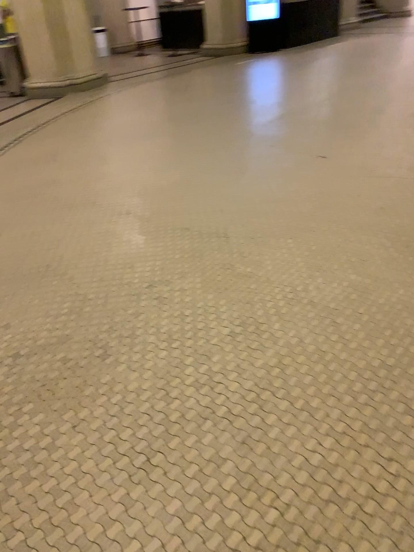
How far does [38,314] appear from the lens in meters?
2.23

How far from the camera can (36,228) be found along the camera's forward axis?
3.14 meters

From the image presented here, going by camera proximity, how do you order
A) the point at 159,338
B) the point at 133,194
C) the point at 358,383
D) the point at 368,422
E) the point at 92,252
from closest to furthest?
the point at 368,422, the point at 358,383, the point at 159,338, the point at 92,252, the point at 133,194

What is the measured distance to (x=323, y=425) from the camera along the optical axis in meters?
1.53

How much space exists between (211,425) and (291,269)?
1067mm

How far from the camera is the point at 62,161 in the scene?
4426mm

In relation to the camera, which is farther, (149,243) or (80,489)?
(149,243)

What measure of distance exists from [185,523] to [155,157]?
3.48 metres

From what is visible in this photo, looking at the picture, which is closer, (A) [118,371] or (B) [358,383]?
(B) [358,383]

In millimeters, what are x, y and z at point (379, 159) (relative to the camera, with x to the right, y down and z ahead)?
(1408, -897, 3707)

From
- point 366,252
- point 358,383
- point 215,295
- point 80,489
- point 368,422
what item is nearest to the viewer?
point 80,489

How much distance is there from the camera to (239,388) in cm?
170

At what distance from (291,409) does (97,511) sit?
70 cm

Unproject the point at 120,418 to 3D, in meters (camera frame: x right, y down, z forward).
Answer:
(-0.30, 0.53, 1.62)

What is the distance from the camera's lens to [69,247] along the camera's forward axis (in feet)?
9.26

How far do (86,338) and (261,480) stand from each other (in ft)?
3.35

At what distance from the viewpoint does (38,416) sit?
1.67m

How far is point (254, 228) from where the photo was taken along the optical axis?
2.85 m

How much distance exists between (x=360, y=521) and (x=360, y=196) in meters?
2.31

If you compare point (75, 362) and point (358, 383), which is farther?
point (75, 362)

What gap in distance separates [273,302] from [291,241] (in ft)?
2.03

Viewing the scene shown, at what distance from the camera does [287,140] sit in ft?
14.4

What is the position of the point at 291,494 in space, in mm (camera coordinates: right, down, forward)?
(247, 651, 1328)
